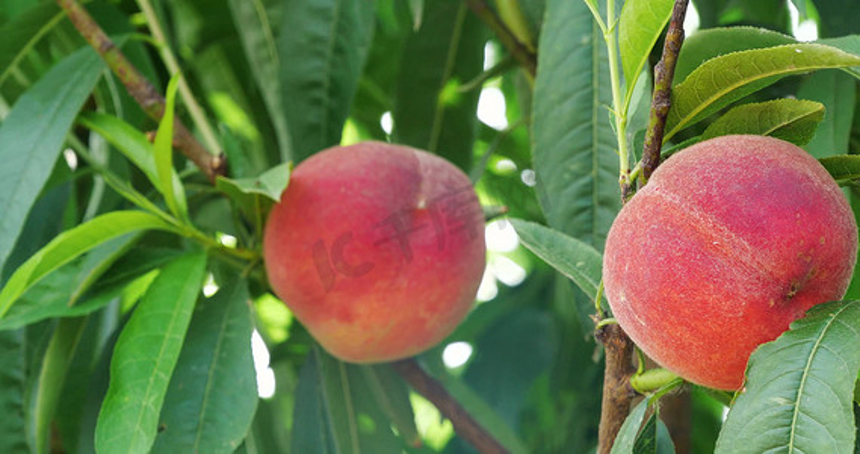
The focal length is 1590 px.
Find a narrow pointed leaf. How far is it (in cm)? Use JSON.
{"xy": [771, 120], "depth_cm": 43.5}
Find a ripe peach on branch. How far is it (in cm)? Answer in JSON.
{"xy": [727, 254], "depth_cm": 39.7}
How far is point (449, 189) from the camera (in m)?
0.617
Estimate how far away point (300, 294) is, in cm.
60.5
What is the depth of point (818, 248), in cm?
39.6
